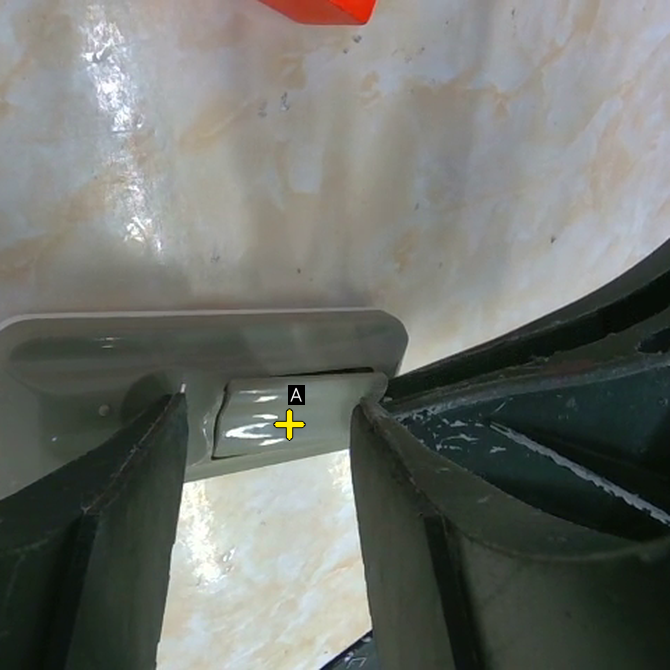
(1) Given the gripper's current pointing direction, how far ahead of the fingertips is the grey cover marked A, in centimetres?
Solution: 1.0 cm
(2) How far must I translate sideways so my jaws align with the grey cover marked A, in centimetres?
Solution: 0.8 cm to the right
